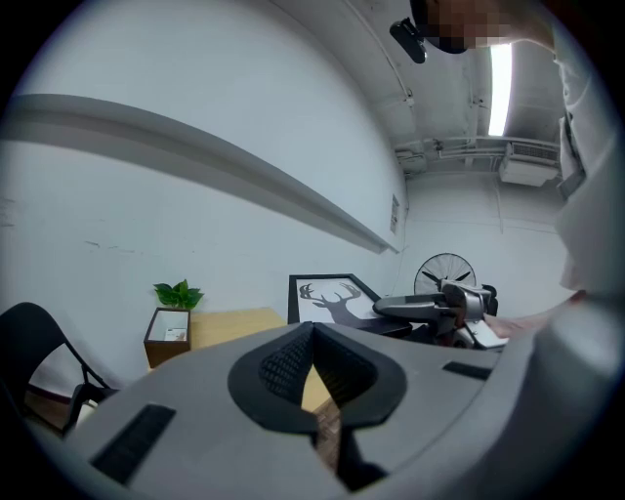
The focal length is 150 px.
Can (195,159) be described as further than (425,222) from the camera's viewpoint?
No

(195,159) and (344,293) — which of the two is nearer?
(344,293)

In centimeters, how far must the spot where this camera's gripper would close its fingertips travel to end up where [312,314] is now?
9.8

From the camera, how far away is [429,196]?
2.359 meters

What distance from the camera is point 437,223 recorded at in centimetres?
218.8

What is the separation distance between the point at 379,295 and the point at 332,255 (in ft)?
5.297

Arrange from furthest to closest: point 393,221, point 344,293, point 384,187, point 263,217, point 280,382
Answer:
point 393,221, point 384,187, point 263,217, point 344,293, point 280,382

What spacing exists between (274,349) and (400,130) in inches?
113.27

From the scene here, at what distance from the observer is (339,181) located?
100.7 centimetres

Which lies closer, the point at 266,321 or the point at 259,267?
the point at 266,321

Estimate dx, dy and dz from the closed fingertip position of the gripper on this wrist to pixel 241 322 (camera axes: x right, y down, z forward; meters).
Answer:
(-0.349, 0.295, 0.514)

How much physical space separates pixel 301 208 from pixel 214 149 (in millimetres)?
622

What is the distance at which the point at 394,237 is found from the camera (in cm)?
214.6

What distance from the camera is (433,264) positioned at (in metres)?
1.510

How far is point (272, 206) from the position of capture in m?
0.839

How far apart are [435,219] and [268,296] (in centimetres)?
299.7

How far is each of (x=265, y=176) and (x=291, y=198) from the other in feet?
0.762

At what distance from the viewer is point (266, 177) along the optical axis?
0.755 meters

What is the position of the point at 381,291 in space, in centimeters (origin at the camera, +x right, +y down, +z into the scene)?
(121.1, 73.5, 242.5)

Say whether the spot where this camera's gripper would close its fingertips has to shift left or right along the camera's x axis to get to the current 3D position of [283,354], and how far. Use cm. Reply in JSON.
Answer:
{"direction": "left", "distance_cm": 2.5}

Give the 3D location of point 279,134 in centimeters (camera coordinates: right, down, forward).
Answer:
(-16.9, -59.1, 62.7)

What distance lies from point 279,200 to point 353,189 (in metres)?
0.638

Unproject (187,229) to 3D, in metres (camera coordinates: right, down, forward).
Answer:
(-0.555, -0.094, 0.537)

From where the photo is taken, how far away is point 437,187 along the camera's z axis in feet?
7.399

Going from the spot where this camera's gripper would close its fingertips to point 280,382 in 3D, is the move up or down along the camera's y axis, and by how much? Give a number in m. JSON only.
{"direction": "down", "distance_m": 0.022}

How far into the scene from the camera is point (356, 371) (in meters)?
0.063

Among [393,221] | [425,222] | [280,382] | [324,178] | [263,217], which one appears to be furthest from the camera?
[425,222]
